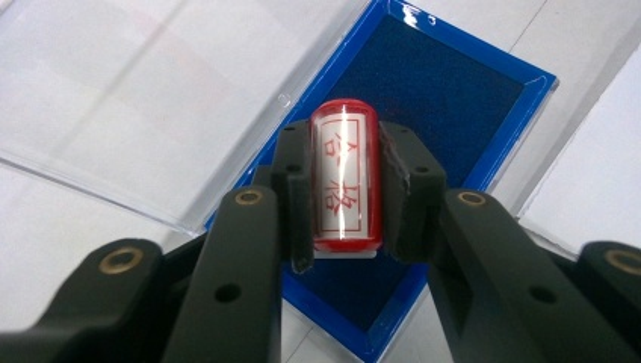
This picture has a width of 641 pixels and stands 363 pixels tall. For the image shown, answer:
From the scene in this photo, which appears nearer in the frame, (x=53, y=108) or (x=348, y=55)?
(x=348, y=55)

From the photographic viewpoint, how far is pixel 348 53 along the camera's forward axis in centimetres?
14.1

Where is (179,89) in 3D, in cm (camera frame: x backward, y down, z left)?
(-16.6, -4.7, 7.2)

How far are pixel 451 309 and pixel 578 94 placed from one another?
0.422 feet

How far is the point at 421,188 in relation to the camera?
0.268 ft

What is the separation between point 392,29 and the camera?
0.471 feet

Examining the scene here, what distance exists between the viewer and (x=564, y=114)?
0.468 ft

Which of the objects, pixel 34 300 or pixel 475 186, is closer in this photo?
pixel 475 186

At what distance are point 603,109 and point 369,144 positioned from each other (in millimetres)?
109

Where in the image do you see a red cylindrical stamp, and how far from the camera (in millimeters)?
[345, 182], 102 millimeters

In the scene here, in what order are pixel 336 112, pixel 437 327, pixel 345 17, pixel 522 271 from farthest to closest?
pixel 345 17
pixel 437 327
pixel 336 112
pixel 522 271

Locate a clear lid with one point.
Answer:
(142,97)

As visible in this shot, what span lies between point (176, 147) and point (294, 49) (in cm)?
7.6

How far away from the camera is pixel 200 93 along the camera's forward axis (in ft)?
0.538

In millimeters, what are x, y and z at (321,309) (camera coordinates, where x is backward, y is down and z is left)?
(-122, 47, 0)

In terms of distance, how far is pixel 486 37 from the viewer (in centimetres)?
15.3

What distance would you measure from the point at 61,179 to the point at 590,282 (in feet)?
0.679

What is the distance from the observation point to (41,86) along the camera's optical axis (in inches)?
6.90

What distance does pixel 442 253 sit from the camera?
0.081 m
